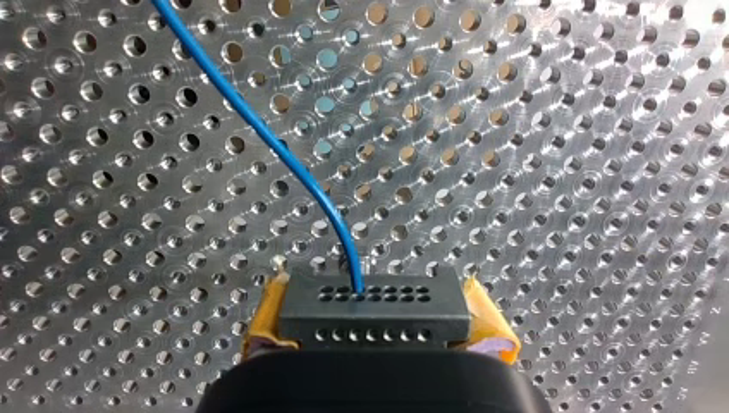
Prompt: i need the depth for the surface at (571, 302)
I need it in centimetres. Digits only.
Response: 29

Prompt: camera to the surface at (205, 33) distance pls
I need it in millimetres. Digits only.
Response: 220

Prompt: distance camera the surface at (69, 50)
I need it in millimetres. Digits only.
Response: 219

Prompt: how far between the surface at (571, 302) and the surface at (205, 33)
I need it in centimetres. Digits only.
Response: 23

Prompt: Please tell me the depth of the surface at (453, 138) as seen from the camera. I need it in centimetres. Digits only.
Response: 24

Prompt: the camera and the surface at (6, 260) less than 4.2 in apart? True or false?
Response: False

